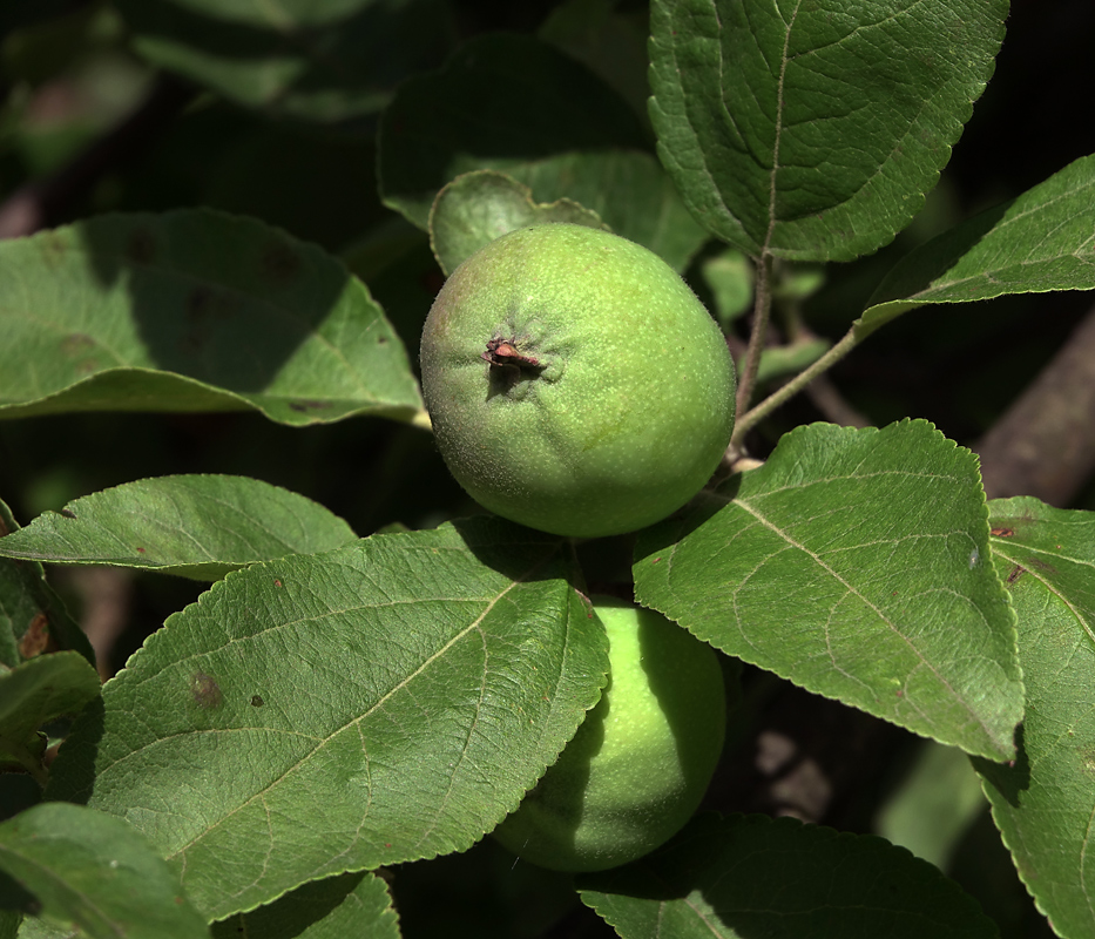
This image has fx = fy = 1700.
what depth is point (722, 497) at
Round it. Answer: 25 centimetres.
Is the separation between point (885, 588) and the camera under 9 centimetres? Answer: No.
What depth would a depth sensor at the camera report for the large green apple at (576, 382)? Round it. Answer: 22 centimetres.
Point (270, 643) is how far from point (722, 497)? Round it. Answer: 7 centimetres.
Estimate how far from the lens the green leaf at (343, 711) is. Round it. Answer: 23 centimetres.
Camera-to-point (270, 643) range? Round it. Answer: 23 centimetres.
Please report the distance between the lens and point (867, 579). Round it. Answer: 22 centimetres.
